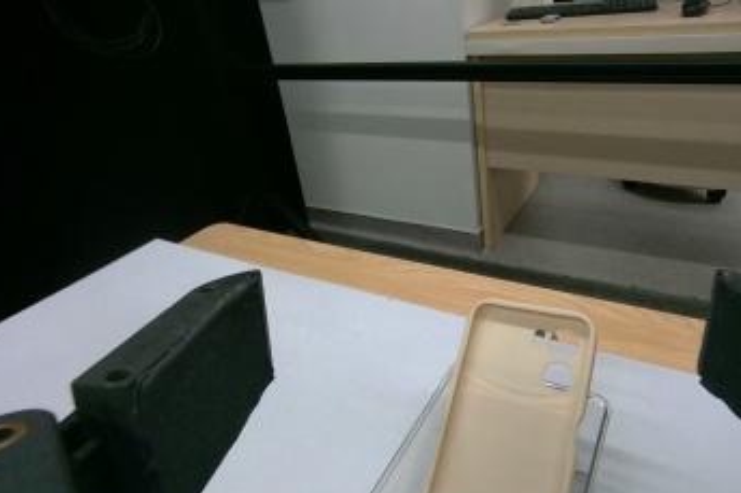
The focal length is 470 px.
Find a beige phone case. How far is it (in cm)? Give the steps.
Location: (502, 474)
Endpoints: (449, 403), (576, 427)
Size in pixels = √((576 - 449)² + (427 - 403)²) = 129 px
Actual size ≈ 7.6 cm
Depth = focal length × actual size / size in pixels = 470 × 7.6 / 129 = 27.7 cm
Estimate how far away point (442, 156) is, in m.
1.591
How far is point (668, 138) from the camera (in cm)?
125.8
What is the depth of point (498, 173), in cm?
166.7
